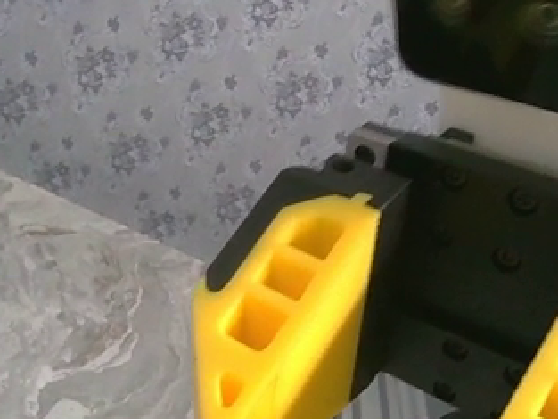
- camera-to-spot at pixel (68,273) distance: 54.6 cm
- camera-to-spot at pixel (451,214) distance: 15.0 cm
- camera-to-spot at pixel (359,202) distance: 14.3 cm
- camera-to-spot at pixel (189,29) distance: 59.5 cm
